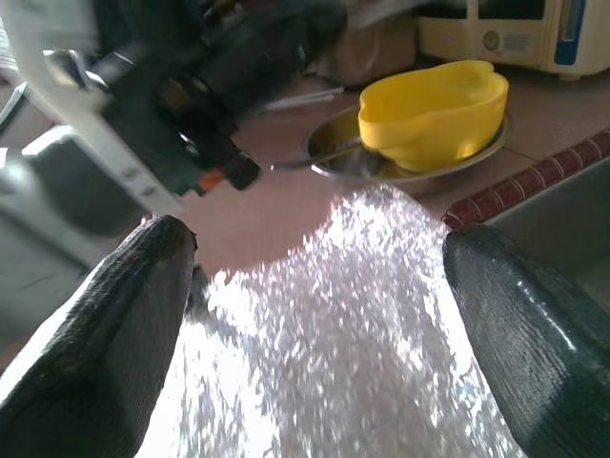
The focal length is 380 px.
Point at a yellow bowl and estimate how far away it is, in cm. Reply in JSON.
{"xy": [429, 118], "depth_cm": 25.7}
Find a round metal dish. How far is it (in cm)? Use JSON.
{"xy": [337, 134], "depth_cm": 35.5}
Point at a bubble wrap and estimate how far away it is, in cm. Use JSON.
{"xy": [331, 350], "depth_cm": 16.5}
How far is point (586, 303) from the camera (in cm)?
6.0
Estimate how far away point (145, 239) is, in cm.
7.9
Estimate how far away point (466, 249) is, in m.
0.086
